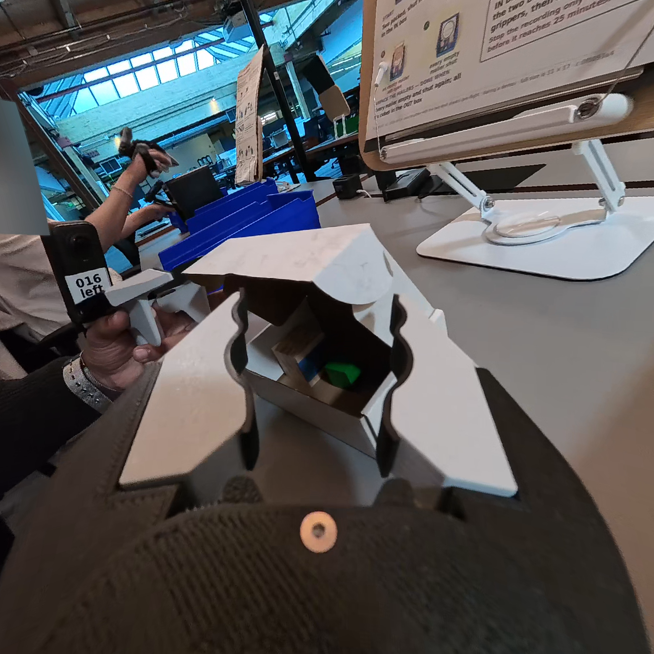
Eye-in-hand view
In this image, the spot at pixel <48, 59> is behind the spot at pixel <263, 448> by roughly 407 cm.
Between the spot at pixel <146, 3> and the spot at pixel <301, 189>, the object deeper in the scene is the spot at pixel <146, 3>.
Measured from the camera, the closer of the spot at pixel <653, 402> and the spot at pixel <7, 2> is the spot at pixel <653, 402>.
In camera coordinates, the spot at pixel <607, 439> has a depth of 18 cm.
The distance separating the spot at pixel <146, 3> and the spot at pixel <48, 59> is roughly 172 cm.
